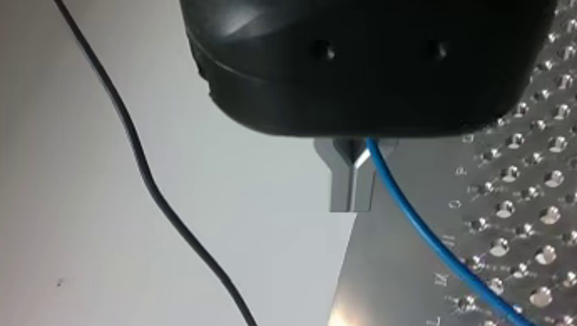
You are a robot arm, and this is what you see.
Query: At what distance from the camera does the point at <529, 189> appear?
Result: around 24.5 cm
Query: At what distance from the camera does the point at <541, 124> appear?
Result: around 26.0 cm
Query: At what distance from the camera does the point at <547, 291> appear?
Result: around 21.9 cm
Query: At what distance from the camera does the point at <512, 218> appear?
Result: around 24.1 cm
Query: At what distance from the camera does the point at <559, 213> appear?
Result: around 23.4 cm
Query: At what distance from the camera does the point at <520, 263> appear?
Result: around 22.9 cm
